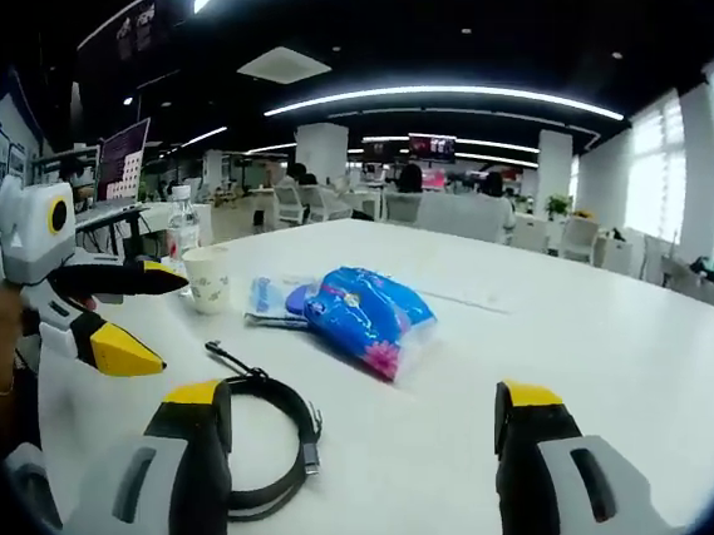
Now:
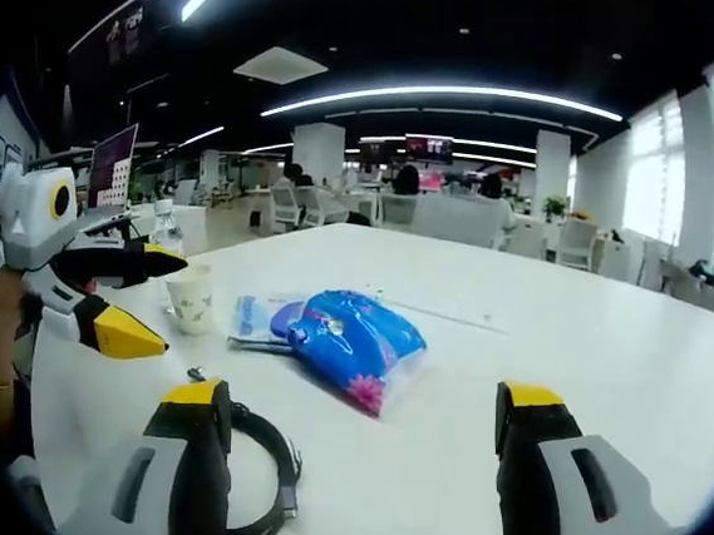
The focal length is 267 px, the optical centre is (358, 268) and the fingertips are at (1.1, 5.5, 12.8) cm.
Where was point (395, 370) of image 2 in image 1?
[409, 336]
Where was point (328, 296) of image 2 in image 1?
[343, 272]
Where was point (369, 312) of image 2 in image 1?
[383, 285]
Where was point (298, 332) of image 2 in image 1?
[315, 305]
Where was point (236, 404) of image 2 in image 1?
[255, 369]
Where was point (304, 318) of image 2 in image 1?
[321, 293]
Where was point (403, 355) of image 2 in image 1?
[416, 322]
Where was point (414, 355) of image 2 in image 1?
[426, 323]
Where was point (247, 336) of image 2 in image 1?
[264, 313]
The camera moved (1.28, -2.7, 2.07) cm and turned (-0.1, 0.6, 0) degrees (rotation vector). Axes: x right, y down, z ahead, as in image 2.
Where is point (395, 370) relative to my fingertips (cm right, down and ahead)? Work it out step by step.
Same point in image 1: (409, 336)
Lens distortion: too large to triangulate
Estimated depth ~ 22.2 cm
Right of the camera ~ 3.3 cm
Down from the camera ~ 9.0 cm
From the fingertips = (right, down, depth) - fingertips = (3.3, 9.0, 22.2) - (1.1, 5.5, 12.8) = (2.2, 3.5, 9.4) cm
Between the fingers? no
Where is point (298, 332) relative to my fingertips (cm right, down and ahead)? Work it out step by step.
Same point in image 1: (315, 305)
Lens distortion: too large to triangulate
Estimated depth ~ 27.1 cm
Right of the camera ~ -6.3 cm
Down from the camera ~ 6.8 cm
From the fingertips = (right, down, depth) - fingertips = (-6.3, 6.8, 27.1) - (1.1, 5.5, 12.8) = (-7.4, 1.3, 14.3) cm
Between the fingers? no
